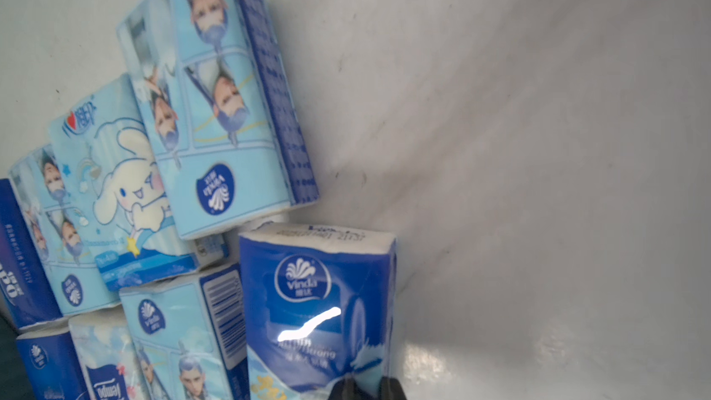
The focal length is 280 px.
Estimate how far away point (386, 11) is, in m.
0.092
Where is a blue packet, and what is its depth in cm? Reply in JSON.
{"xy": [199, 46], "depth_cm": 8.7}
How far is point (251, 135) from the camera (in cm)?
8.7
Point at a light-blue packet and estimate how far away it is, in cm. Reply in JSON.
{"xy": [101, 146], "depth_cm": 10.9}
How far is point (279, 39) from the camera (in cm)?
10.7
